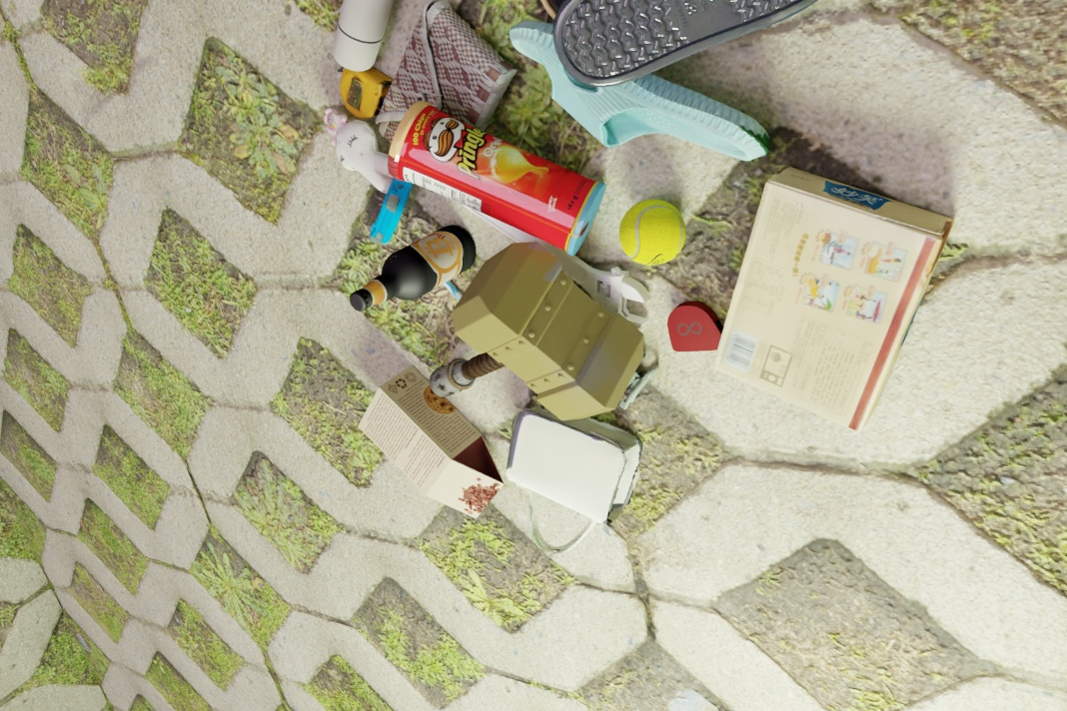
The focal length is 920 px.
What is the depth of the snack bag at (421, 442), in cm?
125.1
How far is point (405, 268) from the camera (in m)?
1.023
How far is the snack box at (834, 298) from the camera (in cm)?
83.9
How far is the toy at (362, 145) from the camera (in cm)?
110.4
